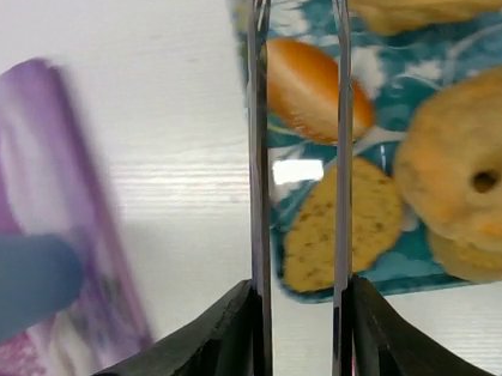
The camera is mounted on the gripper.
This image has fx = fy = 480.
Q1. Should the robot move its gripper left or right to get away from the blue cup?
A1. right

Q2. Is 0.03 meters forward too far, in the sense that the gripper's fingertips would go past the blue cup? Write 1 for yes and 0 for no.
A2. 0

